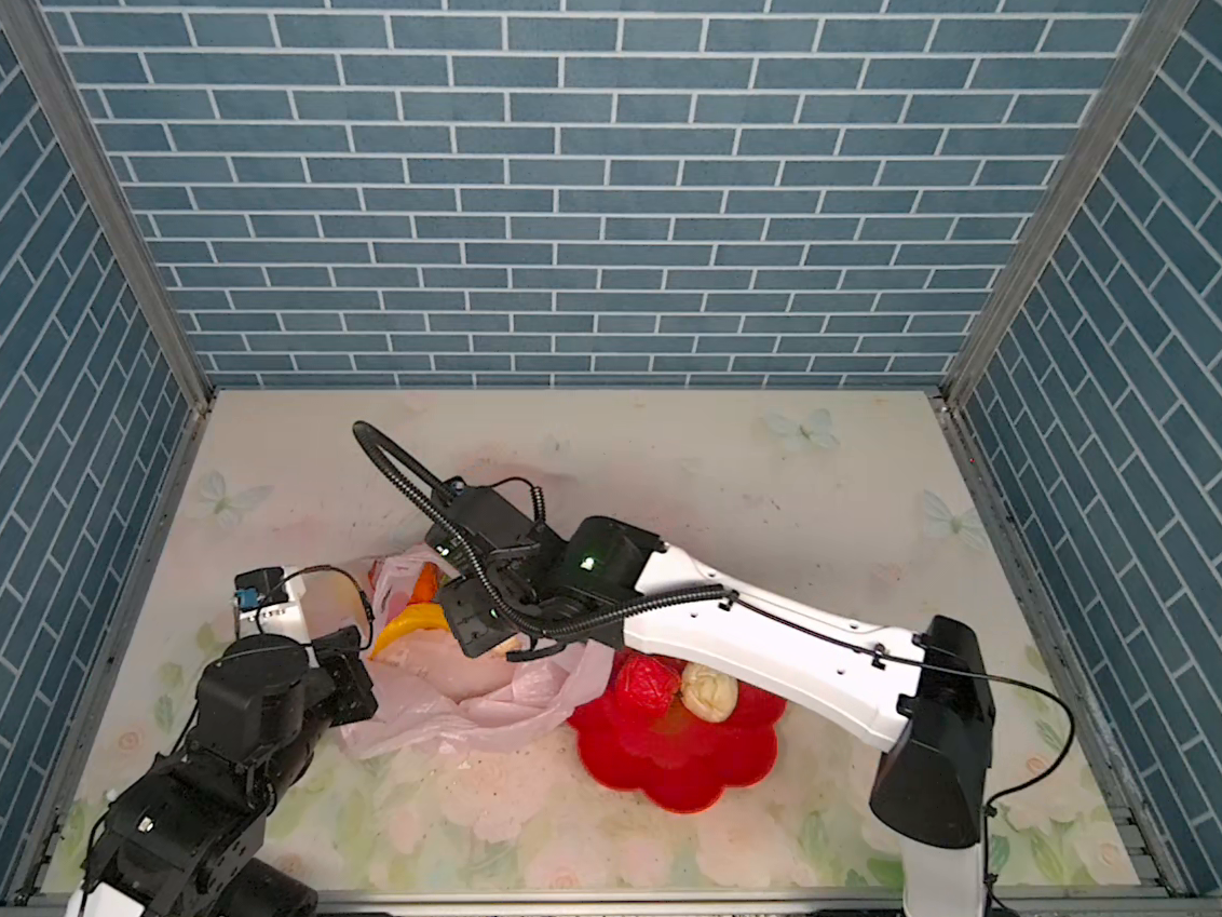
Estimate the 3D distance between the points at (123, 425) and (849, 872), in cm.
102.3
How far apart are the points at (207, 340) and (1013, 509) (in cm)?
121.3
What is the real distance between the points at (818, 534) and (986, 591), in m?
0.218
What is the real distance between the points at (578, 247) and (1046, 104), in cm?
57.6
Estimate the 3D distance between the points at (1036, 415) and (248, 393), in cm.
114.7
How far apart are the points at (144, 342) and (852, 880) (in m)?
1.106
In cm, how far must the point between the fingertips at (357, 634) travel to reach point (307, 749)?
16.0
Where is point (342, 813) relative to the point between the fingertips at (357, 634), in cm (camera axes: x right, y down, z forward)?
-3.8, 20.8, 9.0
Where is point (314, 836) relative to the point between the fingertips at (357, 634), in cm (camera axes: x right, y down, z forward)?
-6.4, 22.6, 7.8
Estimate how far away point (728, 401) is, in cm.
124.0
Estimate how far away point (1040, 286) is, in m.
1.082
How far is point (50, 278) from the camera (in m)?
0.900
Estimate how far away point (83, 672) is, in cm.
97.8
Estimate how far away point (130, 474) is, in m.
1.077
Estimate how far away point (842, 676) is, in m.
0.477
